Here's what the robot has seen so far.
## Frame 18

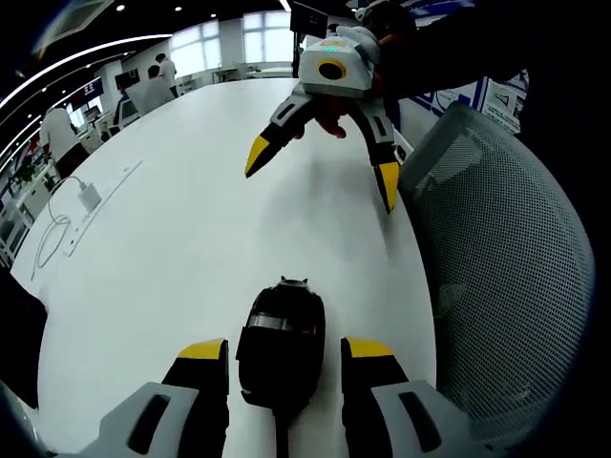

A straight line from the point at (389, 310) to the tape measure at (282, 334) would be 14.2 centimetres long.
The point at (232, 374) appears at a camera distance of 14.4 centimetres.
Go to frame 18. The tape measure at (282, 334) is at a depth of 9.0 centimetres.
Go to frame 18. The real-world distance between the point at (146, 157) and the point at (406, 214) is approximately 59.5 centimetres.
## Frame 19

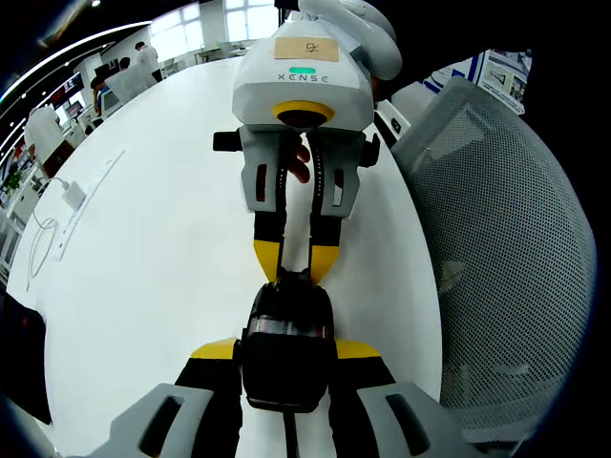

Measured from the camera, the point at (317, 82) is 5.7 centimetres away.
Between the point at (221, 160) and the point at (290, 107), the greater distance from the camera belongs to the point at (221, 160).
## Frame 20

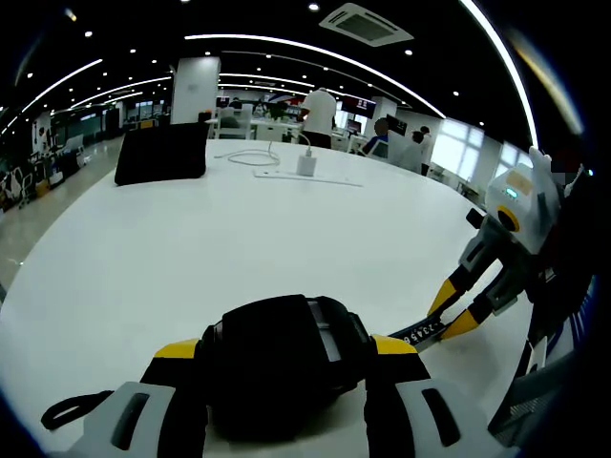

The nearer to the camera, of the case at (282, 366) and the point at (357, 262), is the case at (282, 366).
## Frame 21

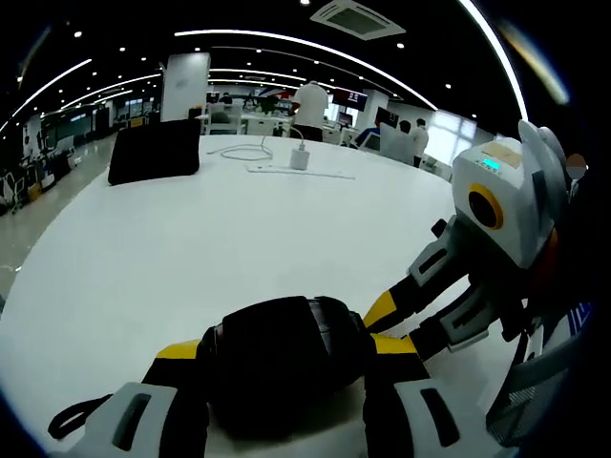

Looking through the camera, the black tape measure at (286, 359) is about 6.8 centimetres away.
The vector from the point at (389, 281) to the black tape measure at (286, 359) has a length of 19.1 centimetres.
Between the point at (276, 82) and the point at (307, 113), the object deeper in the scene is the point at (276, 82).
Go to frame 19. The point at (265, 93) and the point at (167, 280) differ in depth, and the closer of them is the point at (265, 93).
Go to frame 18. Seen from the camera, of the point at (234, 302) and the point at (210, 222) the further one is the point at (210, 222).
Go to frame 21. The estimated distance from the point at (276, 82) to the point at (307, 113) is 368.3 centimetres.
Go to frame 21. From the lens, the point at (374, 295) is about 20.0 centimetres away.
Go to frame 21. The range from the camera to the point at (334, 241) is 26.7 centimetres.
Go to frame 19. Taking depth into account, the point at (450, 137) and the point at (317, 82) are 27.9 centimetres apart.
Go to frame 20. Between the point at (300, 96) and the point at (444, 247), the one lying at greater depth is the point at (300, 96).
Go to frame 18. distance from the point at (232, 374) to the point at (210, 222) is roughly 18.5 centimetres
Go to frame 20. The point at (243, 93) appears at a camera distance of 486.4 centimetres.
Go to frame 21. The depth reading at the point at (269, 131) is 285.6 centimetres.
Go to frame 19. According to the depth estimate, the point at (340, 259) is 19.6 centimetres from the camera.
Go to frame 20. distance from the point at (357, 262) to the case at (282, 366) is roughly 20.3 centimetres
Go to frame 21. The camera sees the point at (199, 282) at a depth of 17.5 centimetres.
